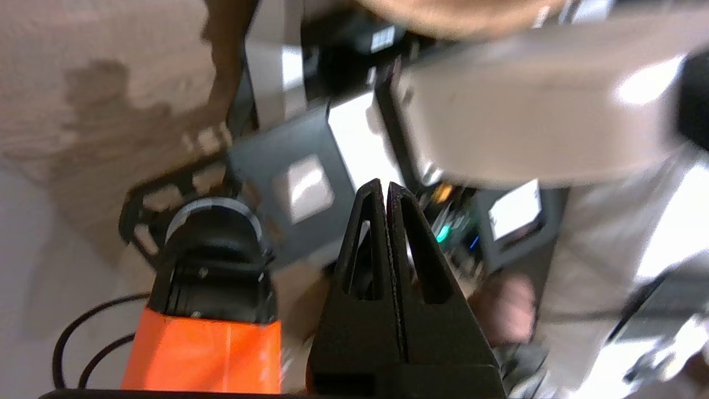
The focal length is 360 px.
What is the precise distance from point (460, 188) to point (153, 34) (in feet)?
2.344

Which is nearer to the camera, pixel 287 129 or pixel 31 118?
pixel 287 129

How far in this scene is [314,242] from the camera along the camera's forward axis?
416mm

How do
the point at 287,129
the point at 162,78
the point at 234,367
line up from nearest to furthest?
the point at 234,367 < the point at 287,129 < the point at 162,78

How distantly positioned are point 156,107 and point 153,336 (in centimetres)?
73.6

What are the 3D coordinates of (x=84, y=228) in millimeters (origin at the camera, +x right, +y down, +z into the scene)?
(-663, 62, 894)

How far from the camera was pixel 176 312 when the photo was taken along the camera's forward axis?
9.60 inches

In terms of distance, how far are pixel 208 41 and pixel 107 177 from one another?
0.399 metres

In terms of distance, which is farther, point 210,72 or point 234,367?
point 210,72

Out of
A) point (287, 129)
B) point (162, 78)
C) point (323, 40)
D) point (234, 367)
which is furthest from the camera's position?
point (162, 78)

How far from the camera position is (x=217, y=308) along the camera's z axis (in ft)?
0.833

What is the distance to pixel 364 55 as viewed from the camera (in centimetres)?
57.9

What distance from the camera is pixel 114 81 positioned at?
770 millimetres

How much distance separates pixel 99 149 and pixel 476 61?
85.1 centimetres

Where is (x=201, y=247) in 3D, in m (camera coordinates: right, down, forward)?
(-0.123, 0.036, 0.295)

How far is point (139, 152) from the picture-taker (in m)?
0.855

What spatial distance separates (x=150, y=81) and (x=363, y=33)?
51.2 cm

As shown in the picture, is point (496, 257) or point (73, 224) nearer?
point (496, 257)

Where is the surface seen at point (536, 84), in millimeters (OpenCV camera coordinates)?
(128, -83, 254)

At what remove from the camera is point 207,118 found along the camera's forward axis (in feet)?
2.862

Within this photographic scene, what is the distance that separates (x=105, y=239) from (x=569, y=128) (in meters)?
1.043

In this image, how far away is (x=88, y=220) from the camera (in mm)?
889

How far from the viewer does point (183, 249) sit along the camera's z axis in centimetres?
29.1
